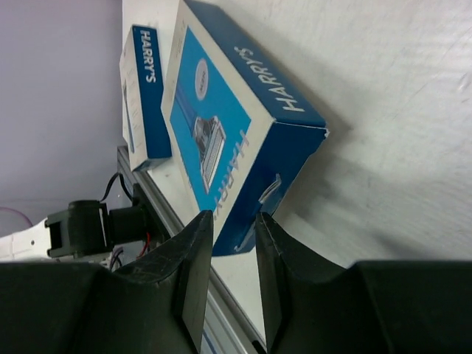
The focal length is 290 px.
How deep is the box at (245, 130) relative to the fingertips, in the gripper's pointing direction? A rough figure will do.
roughly 0.03 meters
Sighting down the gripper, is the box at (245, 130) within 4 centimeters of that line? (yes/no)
yes
